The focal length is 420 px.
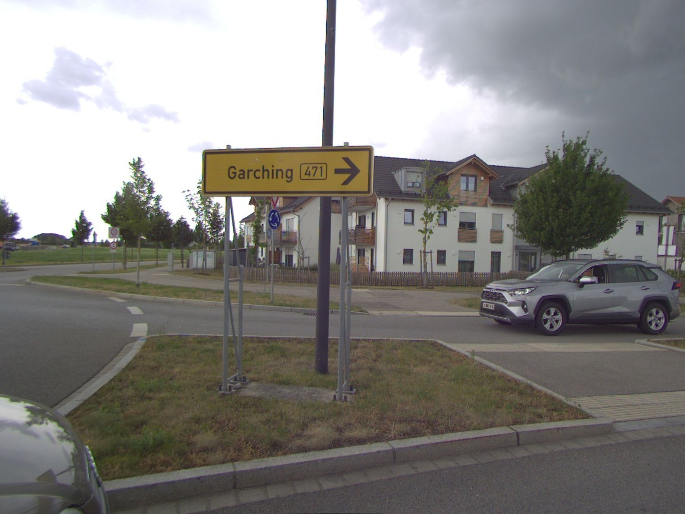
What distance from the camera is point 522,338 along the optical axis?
7.93 meters

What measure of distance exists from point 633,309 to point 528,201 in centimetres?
992

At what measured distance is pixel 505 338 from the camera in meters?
8.03

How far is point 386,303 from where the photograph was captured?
1384cm

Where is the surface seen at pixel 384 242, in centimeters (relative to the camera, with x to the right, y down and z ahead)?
(311, -104, 3144)

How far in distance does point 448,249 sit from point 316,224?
15189 millimetres

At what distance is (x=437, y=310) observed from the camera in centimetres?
1218

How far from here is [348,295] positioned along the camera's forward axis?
54.3 feet

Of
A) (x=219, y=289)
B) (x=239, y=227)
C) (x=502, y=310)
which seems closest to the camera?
(x=502, y=310)

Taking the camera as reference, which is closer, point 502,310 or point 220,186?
point 220,186

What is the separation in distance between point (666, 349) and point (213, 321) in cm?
840

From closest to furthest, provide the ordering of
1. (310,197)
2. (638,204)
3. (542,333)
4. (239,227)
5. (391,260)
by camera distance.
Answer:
(310,197) → (542,333) → (391,260) → (638,204) → (239,227)

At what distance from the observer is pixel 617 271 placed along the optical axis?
11.2m

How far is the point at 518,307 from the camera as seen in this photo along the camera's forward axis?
913cm

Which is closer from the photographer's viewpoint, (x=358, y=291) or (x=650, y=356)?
(x=650, y=356)

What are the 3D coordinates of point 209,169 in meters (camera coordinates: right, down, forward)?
(-1.34, -0.84, 4.23)

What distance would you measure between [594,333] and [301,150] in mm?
7976

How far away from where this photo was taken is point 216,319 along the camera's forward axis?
9.01 m

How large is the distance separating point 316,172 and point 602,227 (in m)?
17.3

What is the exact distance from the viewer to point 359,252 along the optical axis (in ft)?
125

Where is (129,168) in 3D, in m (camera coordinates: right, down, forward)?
(-9.14, -3.65, 18.04)

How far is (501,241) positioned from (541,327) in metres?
26.2

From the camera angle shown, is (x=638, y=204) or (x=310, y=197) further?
(x=638, y=204)
